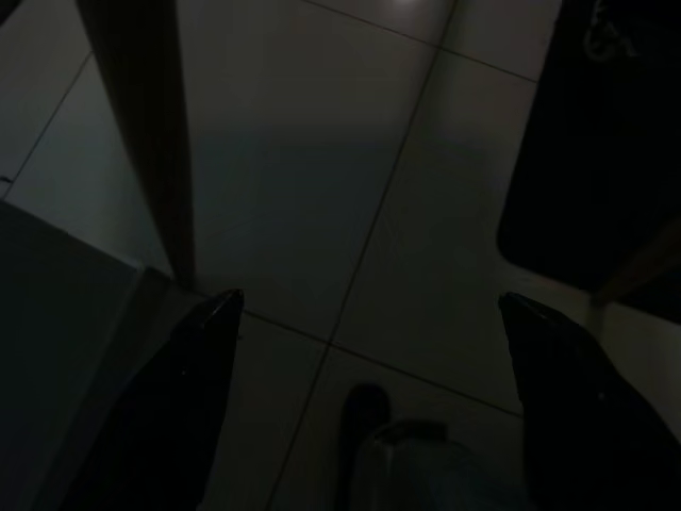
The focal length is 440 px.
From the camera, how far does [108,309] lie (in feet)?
1.761

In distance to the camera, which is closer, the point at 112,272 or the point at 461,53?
the point at 112,272

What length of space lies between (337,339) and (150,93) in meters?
0.477

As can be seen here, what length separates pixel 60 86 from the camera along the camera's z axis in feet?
2.441

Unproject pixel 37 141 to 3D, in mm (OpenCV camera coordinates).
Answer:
(-510, -189, 720)

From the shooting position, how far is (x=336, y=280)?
0.690 metres

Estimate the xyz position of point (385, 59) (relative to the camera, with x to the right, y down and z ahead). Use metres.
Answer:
(0.078, -0.362, 0.804)

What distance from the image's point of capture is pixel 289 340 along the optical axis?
26.14 inches

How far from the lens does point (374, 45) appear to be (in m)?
0.810

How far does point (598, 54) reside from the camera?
783 millimetres

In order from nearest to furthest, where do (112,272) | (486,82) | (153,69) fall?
(153,69)
(112,272)
(486,82)

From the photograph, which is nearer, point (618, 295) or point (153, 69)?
point (153, 69)

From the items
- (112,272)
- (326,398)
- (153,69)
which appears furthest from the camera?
(326,398)

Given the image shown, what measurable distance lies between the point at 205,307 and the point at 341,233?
615 millimetres

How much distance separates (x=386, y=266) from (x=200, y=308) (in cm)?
61.2

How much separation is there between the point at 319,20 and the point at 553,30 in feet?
1.462

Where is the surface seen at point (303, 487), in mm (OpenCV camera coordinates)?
(-57, 332, 618)

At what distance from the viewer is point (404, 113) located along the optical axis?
30.69 inches

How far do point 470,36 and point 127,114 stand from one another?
739mm

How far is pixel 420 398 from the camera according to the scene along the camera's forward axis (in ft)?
2.145

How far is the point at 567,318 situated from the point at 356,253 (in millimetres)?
607

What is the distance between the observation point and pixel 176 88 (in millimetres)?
278
